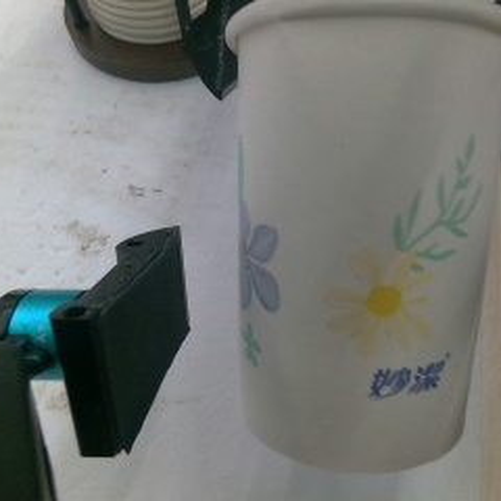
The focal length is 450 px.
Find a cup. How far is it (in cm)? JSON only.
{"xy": [374, 78], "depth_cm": 5.9}
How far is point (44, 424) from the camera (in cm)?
16.7
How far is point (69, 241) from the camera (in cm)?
20.2
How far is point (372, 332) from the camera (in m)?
0.081
